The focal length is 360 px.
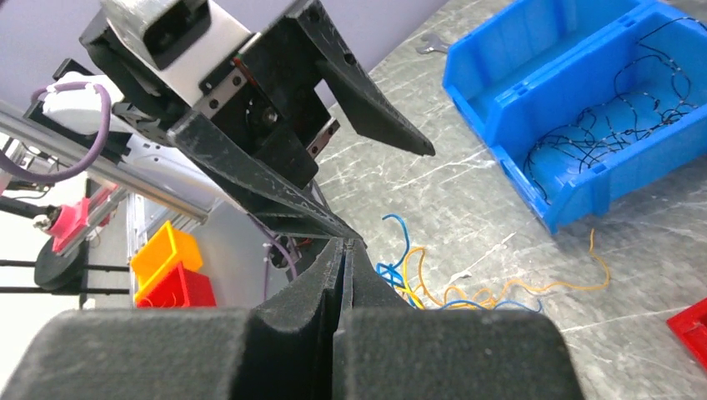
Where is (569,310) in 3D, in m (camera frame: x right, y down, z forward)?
(0.244, 0.131, 0.418)

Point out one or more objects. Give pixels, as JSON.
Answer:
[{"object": "cables", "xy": [423, 282]}]

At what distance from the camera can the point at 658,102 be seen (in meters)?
0.460

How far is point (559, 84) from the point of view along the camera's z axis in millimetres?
451

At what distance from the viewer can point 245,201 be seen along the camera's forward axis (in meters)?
0.227

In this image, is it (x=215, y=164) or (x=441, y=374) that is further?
(x=215, y=164)

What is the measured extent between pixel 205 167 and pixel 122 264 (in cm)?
169.1

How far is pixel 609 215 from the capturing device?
1.442 feet

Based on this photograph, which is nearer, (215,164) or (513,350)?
(513,350)

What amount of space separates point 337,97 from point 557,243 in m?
0.360

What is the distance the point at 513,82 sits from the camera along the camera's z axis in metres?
0.601

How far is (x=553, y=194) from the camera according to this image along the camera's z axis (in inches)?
19.03

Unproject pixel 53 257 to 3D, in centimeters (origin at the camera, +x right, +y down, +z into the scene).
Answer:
(-131.7, 25.3, 153.7)

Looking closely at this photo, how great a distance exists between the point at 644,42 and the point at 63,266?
1.879 m

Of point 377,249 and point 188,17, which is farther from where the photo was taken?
point 377,249

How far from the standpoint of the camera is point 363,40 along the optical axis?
80.8 cm

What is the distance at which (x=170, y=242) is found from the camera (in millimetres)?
837

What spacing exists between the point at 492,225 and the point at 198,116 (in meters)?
0.431
